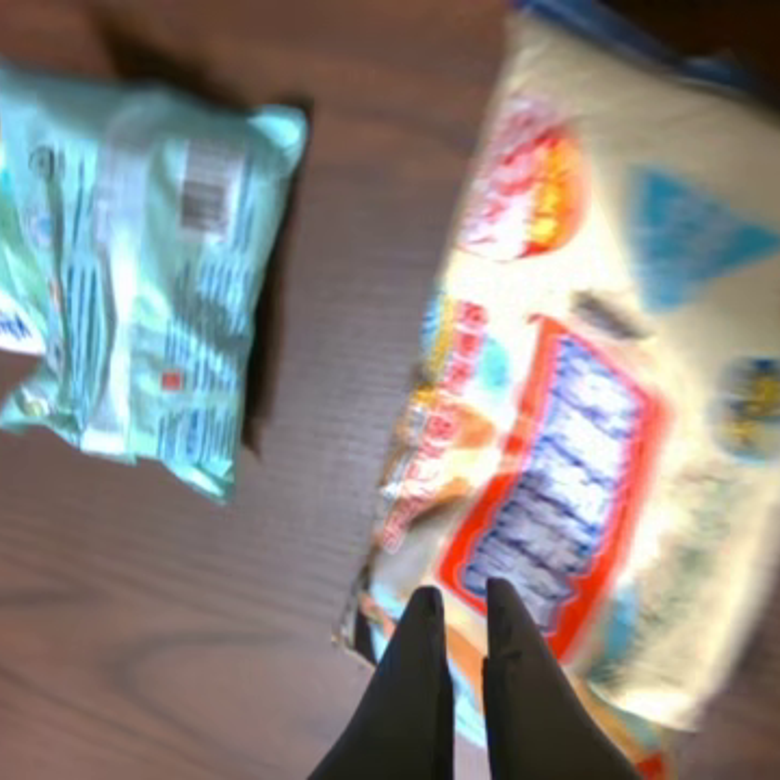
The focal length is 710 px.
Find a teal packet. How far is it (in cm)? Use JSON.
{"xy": [152, 174], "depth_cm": 19.0}
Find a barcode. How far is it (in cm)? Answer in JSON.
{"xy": [209, 170], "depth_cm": 19.6}
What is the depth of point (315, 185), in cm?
21.2
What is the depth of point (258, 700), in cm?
29.3
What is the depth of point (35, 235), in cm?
19.3
